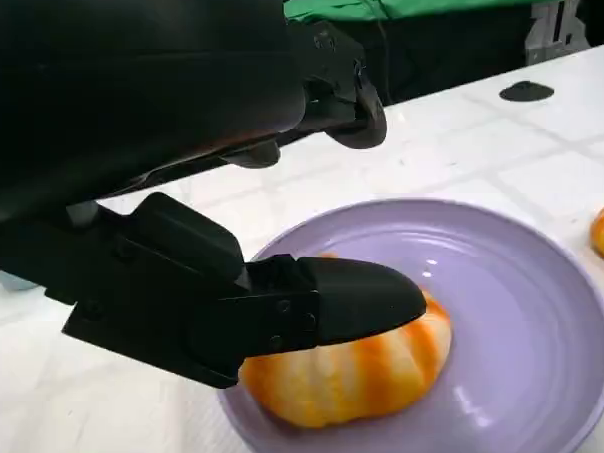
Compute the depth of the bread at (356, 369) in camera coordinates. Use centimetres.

The camera is 17.3 centimetres from the bread at (356, 369).

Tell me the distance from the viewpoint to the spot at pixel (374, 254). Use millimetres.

It's 275 millimetres away.

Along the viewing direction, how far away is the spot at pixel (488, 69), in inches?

About 29.6 inches from the camera.

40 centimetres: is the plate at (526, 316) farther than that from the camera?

no

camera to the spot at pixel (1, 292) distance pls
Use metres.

It's 0.340 metres away.

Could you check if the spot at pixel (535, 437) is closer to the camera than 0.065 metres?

no

